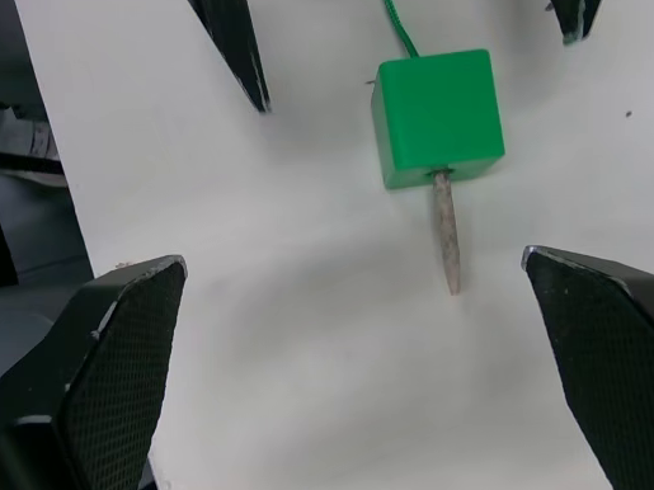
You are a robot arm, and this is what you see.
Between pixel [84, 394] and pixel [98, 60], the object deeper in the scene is pixel [98, 60].
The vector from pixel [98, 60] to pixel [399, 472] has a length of 15.8 cm.
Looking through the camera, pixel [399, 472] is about 14.1 cm away.
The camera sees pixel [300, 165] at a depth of 15.2 cm.
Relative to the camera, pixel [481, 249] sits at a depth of 14.7 cm.
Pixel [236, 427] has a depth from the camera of 14.3 cm.
